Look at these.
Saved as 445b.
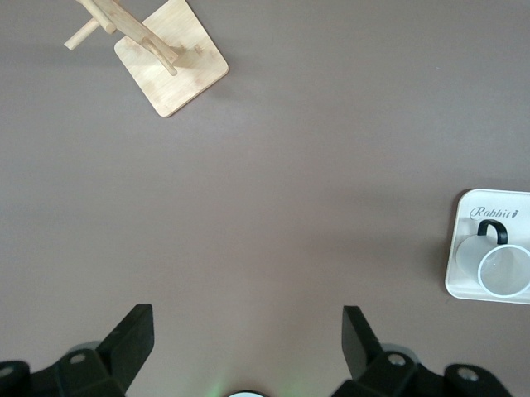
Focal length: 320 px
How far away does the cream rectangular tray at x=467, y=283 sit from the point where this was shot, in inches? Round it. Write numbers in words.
Twenty-five inches
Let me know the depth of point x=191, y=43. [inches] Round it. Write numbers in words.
Twenty-three inches
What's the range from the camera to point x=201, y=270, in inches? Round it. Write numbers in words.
Twenty-six inches
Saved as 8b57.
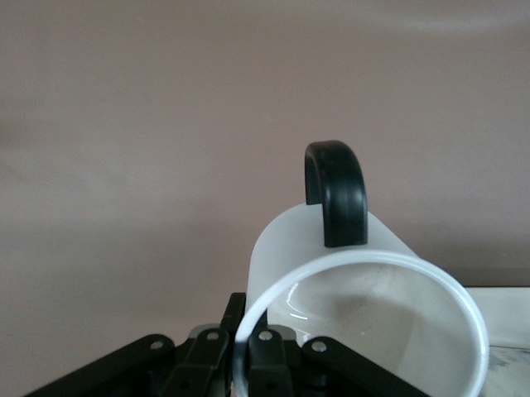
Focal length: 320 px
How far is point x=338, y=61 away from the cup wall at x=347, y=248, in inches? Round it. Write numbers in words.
Fourteen inches
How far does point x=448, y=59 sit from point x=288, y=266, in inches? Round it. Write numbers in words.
Sixteen inches
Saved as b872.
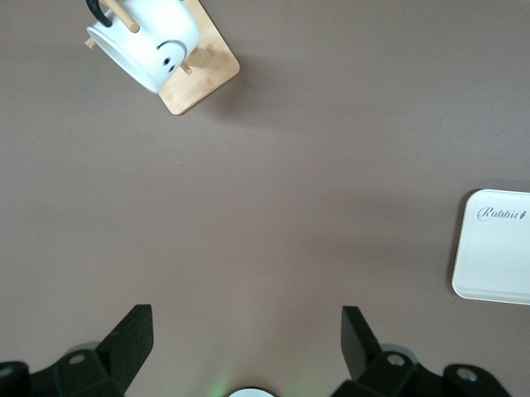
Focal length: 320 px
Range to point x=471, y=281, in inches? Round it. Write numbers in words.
Twenty-five inches
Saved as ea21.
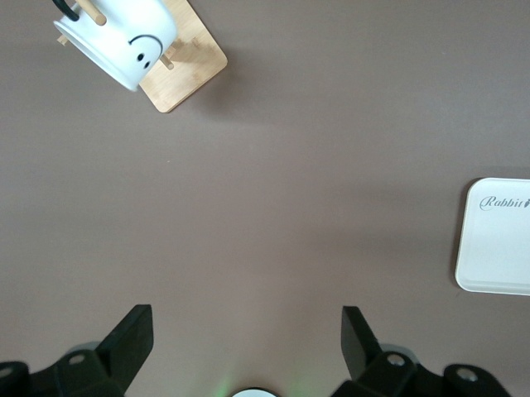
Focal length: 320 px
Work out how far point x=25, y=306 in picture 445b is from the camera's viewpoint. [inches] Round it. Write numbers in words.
Twenty-eight inches
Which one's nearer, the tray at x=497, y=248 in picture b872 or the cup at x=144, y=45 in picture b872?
The cup
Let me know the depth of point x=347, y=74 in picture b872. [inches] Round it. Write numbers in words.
Twenty-three inches
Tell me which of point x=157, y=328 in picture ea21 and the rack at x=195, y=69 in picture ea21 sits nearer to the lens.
The rack at x=195, y=69 in picture ea21
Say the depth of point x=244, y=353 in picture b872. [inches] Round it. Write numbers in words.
Twenty-eight inches
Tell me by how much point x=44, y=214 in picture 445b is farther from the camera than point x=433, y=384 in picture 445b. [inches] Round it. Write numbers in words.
Twenty-two inches
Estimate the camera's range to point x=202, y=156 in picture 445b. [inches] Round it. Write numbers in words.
Twenty-five inches
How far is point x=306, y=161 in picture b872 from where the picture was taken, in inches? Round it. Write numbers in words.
Twenty-five inches
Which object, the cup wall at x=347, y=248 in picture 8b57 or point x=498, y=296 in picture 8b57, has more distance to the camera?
Point x=498, y=296 in picture 8b57
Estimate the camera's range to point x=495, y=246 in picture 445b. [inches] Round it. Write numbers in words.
Twenty-one inches
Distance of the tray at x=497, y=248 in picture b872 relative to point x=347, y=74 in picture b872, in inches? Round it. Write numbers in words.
Eighteen inches
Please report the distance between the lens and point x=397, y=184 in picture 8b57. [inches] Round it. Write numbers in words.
Sixteen inches
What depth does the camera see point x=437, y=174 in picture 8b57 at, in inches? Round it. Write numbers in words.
Sixteen inches
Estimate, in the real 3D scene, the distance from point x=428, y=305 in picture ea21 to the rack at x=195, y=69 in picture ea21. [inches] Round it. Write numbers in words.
Twenty-five inches
